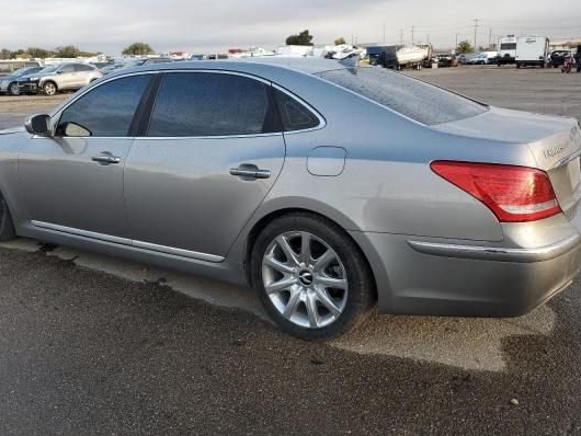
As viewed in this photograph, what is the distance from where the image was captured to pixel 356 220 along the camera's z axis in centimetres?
291

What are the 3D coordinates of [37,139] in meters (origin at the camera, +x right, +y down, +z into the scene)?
(-1.98, -0.61, 4.38)

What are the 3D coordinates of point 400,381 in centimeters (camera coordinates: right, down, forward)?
(55, 81, 287)

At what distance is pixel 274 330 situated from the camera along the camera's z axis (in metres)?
3.41

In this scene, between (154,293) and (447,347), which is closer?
(447,347)

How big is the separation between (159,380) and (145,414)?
10.9 inches

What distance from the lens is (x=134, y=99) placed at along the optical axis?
3.93 metres

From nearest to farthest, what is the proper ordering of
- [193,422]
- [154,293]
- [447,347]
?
[193,422]
[447,347]
[154,293]

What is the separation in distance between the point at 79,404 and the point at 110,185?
5.31 ft

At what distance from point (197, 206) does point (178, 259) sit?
17.5 inches

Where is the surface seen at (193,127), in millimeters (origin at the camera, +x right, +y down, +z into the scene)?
(-616, -574, 3580)

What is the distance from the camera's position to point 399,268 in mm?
2885

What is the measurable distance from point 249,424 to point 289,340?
770 mm

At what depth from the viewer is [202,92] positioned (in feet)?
11.9

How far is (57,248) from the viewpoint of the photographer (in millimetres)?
4868

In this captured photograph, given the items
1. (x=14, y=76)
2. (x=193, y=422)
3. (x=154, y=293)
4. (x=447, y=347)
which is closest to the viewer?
(x=193, y=422)

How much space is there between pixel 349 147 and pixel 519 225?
2.97 feet

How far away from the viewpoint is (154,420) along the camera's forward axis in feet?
8.58

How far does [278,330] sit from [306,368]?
452 mm

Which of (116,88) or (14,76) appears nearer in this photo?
(116,88)

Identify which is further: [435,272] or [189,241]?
[189,241]

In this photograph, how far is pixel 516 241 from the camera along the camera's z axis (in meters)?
2.67

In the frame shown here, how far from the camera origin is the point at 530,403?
8.78 feet
